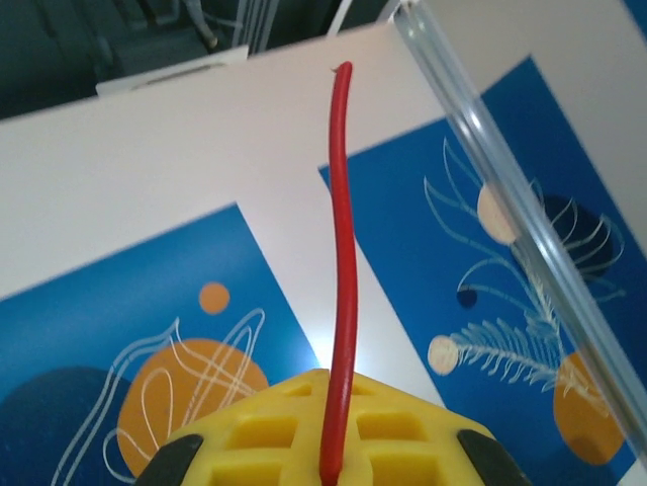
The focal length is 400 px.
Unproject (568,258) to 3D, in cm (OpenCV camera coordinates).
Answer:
(37.8, 2.5, 60.9)

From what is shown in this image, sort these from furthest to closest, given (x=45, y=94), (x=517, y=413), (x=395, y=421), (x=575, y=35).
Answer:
(x=45, y=94), (x=517, y=413), (x=575, y=35), (x=395, y=421)

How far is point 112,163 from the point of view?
1.530 ft

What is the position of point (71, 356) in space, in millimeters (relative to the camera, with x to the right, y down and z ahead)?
(-263, 119, 409)

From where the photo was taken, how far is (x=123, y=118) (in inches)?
19.01

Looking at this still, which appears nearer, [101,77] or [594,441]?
[594,441]

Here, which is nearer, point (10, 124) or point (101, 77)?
point (10, 124)

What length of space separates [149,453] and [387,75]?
0.603 m

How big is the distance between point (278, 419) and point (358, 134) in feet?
1.816

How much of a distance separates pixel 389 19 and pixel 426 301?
1.533 feet

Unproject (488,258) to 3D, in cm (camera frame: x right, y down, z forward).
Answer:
(25.3, 2.5, 61.0)

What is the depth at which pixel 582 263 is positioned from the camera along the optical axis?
0.598 m

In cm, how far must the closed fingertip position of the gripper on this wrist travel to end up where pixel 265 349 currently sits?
39.8

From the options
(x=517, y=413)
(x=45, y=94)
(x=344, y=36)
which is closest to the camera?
(x=517, y=413)

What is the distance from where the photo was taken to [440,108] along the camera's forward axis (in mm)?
649

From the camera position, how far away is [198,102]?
1.705 ft

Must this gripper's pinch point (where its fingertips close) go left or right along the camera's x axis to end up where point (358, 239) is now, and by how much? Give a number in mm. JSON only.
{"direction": "right", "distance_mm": 45}

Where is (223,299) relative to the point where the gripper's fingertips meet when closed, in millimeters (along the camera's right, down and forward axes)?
(-121, 32, 379)

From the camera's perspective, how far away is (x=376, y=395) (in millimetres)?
76

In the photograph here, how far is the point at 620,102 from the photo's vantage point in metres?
0.476

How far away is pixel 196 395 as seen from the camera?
43.8cm

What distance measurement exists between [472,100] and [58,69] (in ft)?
6.946

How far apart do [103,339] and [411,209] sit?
429mm

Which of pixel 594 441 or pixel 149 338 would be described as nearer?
pixel 149 338

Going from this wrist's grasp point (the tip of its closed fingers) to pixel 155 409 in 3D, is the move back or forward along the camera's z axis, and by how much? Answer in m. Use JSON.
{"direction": "forward", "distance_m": 0.329}

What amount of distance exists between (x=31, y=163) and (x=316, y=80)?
0.379 metres

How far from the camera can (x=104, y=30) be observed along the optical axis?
6.688ft
